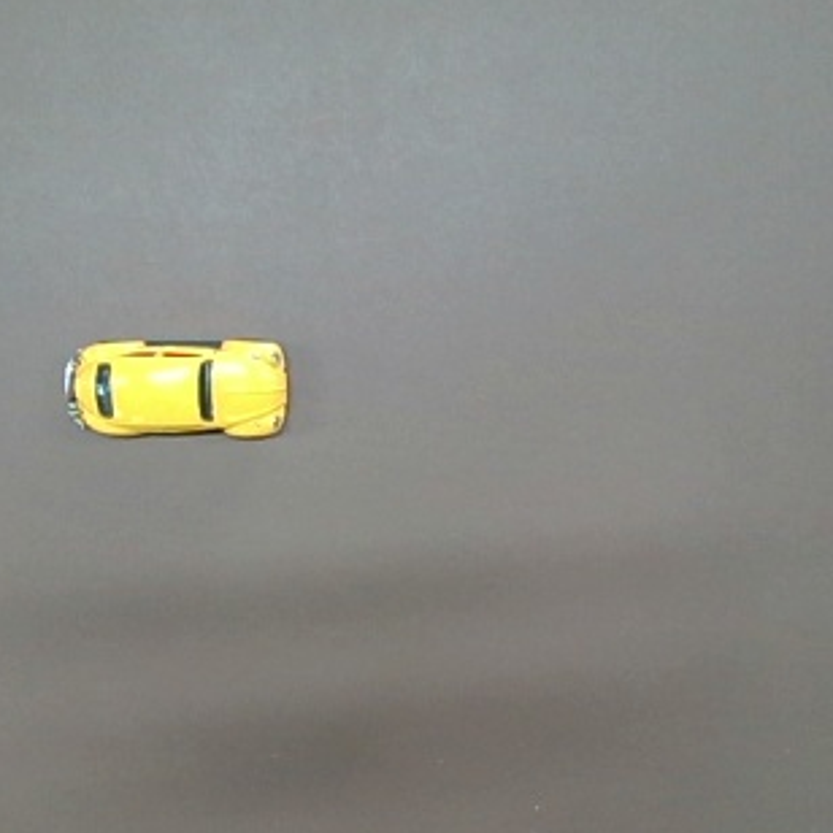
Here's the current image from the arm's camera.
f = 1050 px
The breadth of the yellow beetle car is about 4 centimeters.
